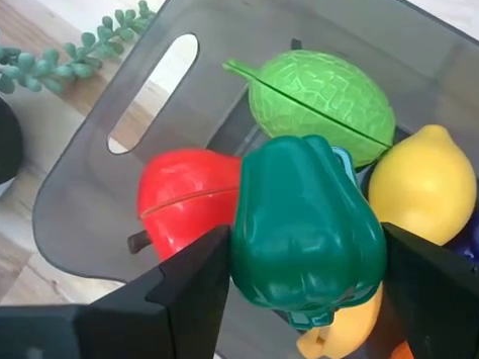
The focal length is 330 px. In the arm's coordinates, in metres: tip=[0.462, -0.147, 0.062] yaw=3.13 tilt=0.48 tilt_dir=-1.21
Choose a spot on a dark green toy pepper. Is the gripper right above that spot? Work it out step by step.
Dark green toy pepper: pixel (308, 244)
Going straight down, the gripper lands at: (304, 235)
Offset right in the picture ≈ 0.003 m
Offset up in the picture ≈ 0.000 m
Picture right, in the arm's axes = (cos(yaw), sin(yaw)) = (cos(3.13), sin(3.13)) = (-1.000, 0.012)
Picture up, in the arm's axes = (-sin(yaw), cos(yaw)) = (-0.012, -1.000)
Move = offset right · picture right + offset up · picture up = 0.003 · (-1.000, 0.012) + 0.000 · (-0.012, -1.000) = (-0.003, 0.000) m
Target = tip + move = (0.462, -0.147) + (-0.003, 0.000) = (0.459, -0.147) m
Length of the move = √((-0.003)² + 0.000²) = 0.003 m
Lined up (within 0.02 m)? 0.003 < 0.02, so yes
